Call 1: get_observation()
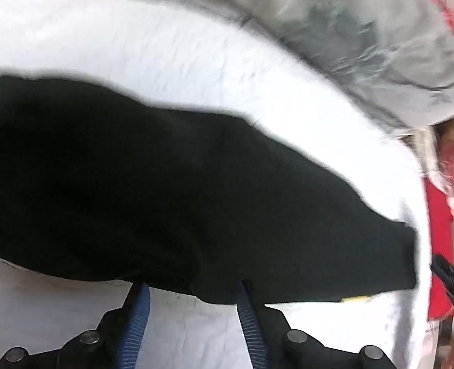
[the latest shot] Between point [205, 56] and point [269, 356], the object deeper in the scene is point [205, 56].
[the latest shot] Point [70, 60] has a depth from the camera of 7.8 inches.
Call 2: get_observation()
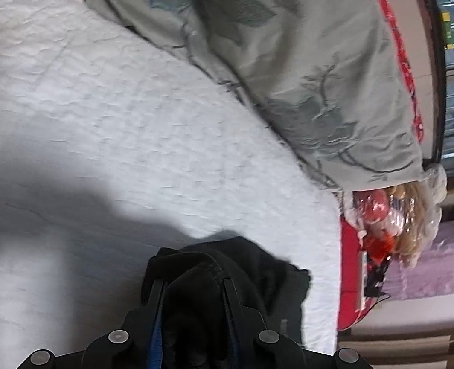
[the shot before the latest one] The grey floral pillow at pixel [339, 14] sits 12.1 inches from the camera.
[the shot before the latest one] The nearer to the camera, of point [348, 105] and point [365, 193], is point [365, 193].
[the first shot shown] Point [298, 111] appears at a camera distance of 13.0 inches.
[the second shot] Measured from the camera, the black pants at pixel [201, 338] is 3.5 inches away.
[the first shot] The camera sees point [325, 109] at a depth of 15.3 inches.
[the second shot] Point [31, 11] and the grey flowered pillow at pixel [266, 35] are 9.6 inches apart.
